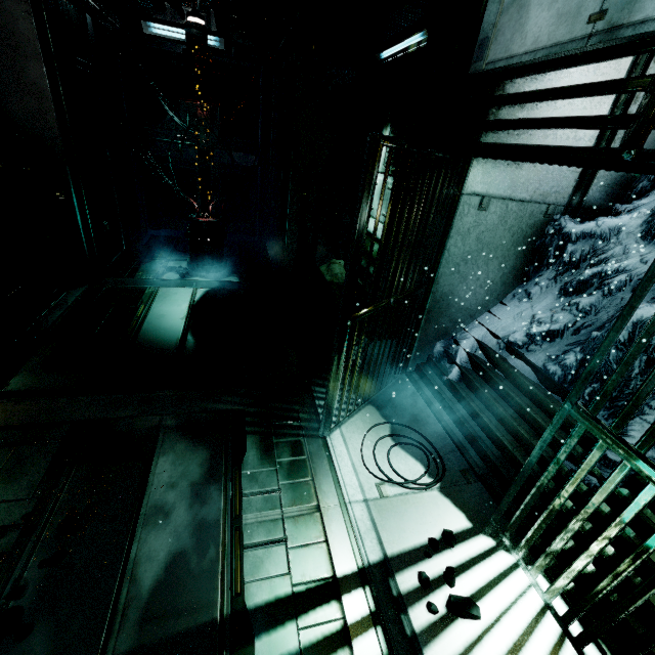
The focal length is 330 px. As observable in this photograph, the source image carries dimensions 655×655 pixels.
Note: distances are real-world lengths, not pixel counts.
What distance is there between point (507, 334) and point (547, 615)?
2.90 metres

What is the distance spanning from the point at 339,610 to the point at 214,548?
1.05m

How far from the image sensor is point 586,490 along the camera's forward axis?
2.94 meters

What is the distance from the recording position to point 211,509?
112 inches

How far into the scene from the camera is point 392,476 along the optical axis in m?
3.39

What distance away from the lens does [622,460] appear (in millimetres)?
2010

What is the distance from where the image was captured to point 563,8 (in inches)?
88.7

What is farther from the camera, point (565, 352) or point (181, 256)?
point (181, 256)

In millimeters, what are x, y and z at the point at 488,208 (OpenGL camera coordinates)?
(1946, 1439, -3953)

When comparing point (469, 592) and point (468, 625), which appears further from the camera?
point (469, 592)

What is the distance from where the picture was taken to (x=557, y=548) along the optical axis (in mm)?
2426

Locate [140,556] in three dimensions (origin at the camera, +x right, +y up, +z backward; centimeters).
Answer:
(-141, -173, -248)

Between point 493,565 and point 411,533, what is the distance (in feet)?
2.27

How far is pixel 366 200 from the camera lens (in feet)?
8.16

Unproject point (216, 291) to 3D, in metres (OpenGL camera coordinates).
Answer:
(-2.26, 0.74, -6.67)

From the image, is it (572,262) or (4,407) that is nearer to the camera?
(4,407)

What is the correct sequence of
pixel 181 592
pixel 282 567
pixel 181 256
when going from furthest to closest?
pixel 181 256, pixel 282 567, pixel 181 592

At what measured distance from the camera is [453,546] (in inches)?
111

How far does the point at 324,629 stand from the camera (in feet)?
7.38

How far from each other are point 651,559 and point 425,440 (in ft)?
6.40

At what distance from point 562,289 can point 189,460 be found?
4.67 m

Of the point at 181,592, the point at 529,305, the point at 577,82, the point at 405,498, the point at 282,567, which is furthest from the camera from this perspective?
the point at 529,305

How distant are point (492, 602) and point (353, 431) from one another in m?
1.88
